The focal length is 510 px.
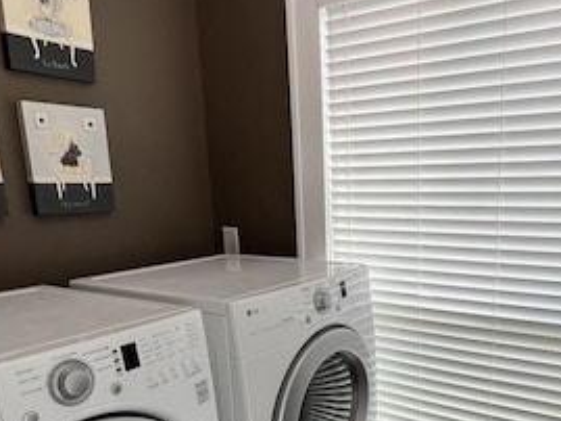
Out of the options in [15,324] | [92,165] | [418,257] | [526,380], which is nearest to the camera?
[15,324]

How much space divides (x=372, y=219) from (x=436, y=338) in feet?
1.43

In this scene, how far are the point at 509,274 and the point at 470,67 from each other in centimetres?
57

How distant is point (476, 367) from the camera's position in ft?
4.62

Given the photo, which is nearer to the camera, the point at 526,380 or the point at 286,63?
the point at 526,380

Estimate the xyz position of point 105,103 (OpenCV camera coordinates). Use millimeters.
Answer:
(-534, -312, 1915)

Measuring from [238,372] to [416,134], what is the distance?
875 mm

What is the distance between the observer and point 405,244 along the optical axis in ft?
5.18

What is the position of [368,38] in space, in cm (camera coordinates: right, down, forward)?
(29, -50, 167)

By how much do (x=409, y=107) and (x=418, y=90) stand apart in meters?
0.05

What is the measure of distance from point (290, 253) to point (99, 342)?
3.44 feet

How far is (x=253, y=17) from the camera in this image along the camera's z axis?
200 cm

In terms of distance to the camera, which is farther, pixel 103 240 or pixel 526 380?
pixel 103 240

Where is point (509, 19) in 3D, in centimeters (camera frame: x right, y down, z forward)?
(61, -48, 137)

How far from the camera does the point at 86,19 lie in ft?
6.16

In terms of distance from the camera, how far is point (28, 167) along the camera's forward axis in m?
1.71

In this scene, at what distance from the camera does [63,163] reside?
5.81 ft

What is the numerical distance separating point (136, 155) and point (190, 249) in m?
0.39

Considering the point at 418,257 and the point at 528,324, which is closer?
the point at 528,324

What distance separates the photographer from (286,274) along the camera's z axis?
4.96 ft

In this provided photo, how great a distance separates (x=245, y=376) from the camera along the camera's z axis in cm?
115

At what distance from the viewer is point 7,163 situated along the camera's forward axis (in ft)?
5.53

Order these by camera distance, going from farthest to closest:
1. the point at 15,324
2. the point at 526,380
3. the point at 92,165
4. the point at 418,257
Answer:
1. the point at 92,165
2. the point at 418,257
3. the point at 526,380
4. the point at 15,324
